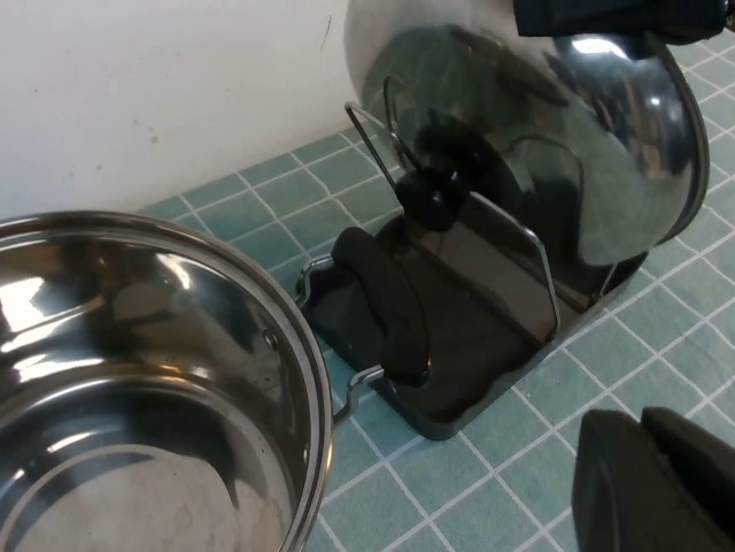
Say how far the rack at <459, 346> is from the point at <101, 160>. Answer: about 291 mm
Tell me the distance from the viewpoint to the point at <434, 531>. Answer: about 397 mm
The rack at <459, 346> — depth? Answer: about 475 mm
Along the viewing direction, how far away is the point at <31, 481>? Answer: about 395 mm
